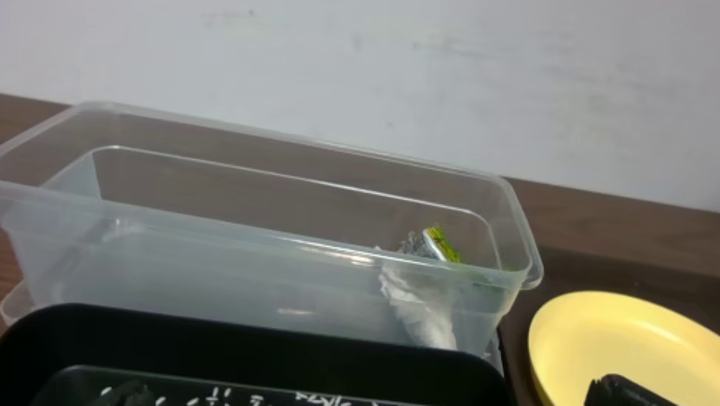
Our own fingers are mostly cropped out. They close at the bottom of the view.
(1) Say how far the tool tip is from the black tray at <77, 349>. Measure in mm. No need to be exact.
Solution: 242 millimetres
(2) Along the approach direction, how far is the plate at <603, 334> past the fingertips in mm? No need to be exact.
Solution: 232 millimetres
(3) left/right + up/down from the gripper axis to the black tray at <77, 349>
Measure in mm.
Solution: 166 millimetres to the left, then 104 millimetres down
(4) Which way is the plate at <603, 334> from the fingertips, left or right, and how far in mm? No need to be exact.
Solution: 185 millimetres to the right
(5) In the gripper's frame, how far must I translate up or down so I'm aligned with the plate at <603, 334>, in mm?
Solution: 164 millimetres down
